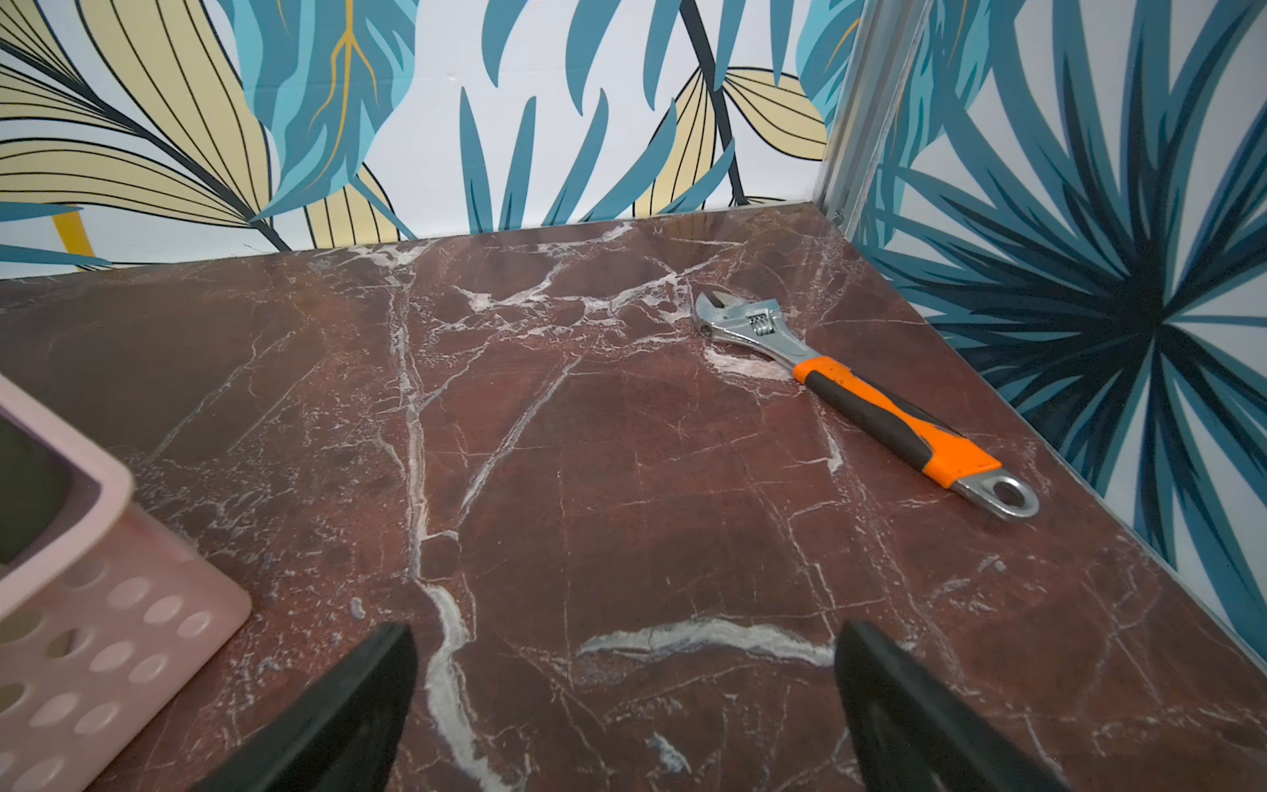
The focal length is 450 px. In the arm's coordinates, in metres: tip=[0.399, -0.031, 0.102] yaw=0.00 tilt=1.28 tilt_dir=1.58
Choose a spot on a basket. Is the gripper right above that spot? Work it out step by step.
Basket: pixel (121, 612)
Going straight down, the gripper lands at: (627, 742)
Offset right in the picture ≈ -0.156 m
Offset up in the picture ≈ 0.019 m
Picture right, in the arm's axes = (cos(yaw), sin(yaw)) = (cos(0.00), sin(0.00)) = (1.000, 0.000)
Picture up, in the arm's axes = (-sin(yaw), cos(yaw)) = (0.000, 1.000)
Move = offset right · picture right + offset up · picture up = -0.156 · (1.000, 0.000) + 0.019 · (0.000, 1.000) = (-0.156, 0.019) m
Target = tip + move = (0.399, -0.031) + (-0.156, 0.019) = (0.243, -0.012) m
Distance to move = √((-0.156)² + 0.019²) = 0.157 m
Lined up (within 0.02 m)? 0.157 ≥ 0.02, so no
